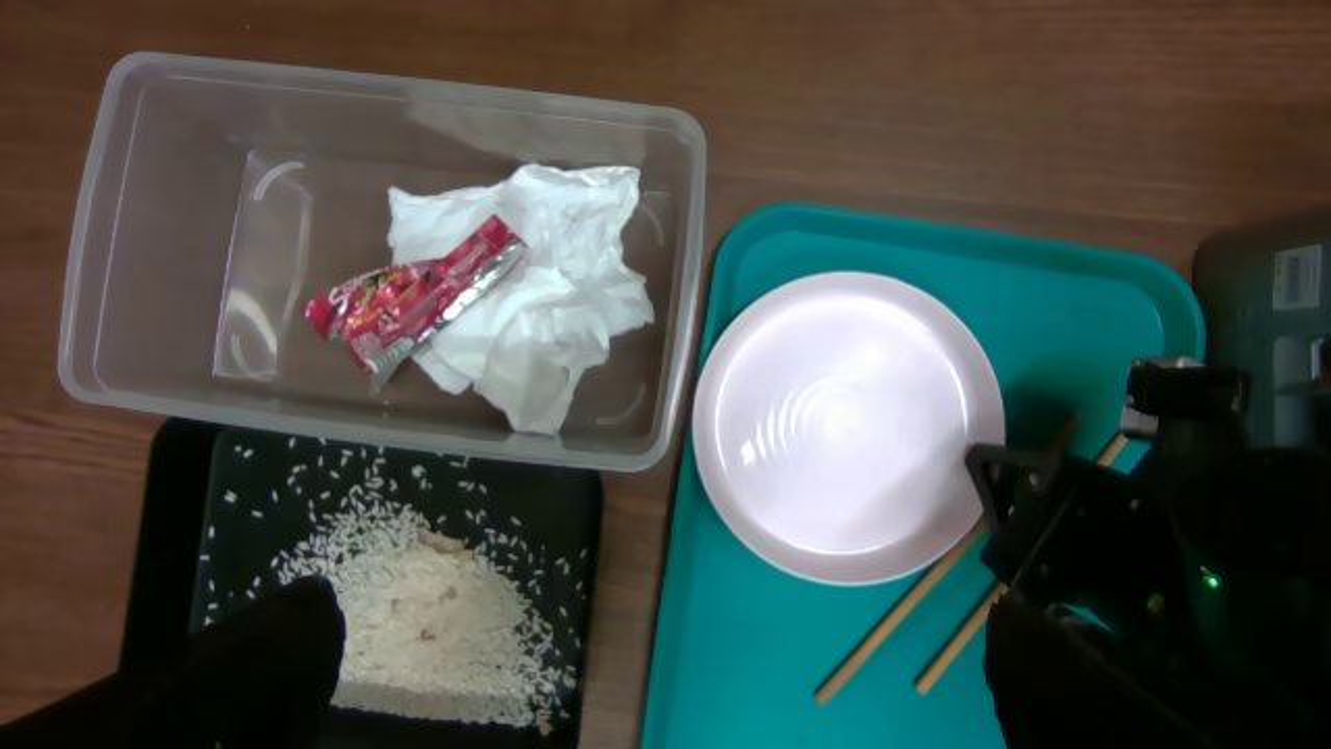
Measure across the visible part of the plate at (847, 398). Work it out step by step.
Real span ≈ 18.7 cm
Edge pixels: (800, 574), (893, 278)
Span in pixels = √((893 − 800)² + (574 − 278)²) = 310 px
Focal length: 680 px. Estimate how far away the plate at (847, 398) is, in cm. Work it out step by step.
Distance = focal length × real span / span in pixels = 680 × 18.7 / 310 = 41.0 cm
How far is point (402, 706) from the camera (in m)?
0.419
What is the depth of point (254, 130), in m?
0.415
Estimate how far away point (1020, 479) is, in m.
0.363
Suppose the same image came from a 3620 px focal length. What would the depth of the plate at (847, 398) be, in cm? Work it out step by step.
Distance = focal length × real span / span in pixels = 3620 × 18.7 / 310 = 218.4 cm
